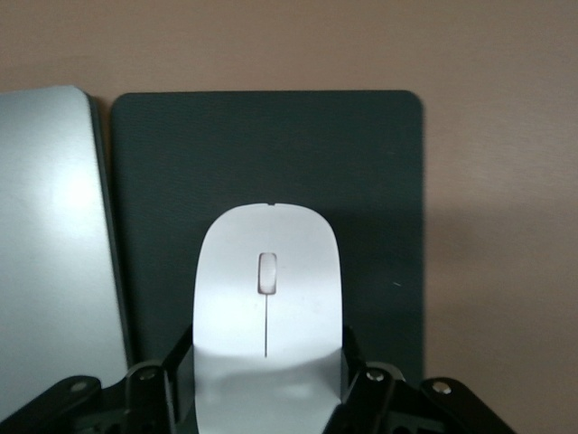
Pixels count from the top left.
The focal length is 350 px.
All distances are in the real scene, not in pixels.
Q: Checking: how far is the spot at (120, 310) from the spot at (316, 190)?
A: Approximately 116 millimeters.
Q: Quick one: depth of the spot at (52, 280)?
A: Maybe 172 millimeters.
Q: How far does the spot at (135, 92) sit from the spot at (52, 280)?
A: They're about 103 millimeters apart.
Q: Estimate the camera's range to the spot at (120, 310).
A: Maybe 173 millimeters.
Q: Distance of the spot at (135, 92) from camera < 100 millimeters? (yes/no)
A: no
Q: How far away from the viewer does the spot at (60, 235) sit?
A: Somewhere near 170 millimeters.
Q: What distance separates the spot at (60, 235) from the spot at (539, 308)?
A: Around 251 millimeters, point to point.
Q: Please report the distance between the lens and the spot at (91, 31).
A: The camera is 181 millimeters from the spot at (91, 31).
